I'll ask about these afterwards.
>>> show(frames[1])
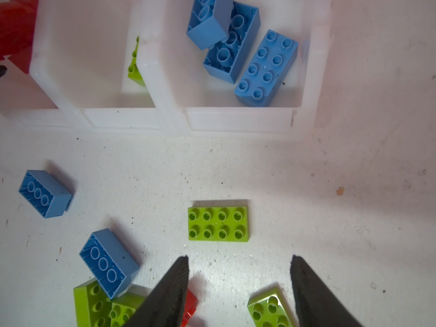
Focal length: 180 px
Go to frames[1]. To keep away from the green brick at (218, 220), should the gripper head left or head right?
right
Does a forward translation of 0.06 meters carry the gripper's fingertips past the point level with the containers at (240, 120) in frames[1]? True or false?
false
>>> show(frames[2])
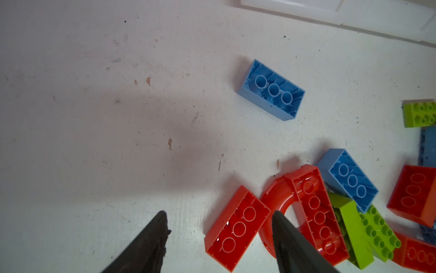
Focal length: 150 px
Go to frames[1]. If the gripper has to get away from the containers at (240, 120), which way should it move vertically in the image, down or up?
down
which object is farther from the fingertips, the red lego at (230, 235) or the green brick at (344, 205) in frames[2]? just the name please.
the green brick
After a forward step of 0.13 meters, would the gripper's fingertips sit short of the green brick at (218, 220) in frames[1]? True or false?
false
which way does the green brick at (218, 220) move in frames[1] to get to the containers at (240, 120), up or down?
up
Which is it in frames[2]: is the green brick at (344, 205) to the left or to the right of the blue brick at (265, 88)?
right
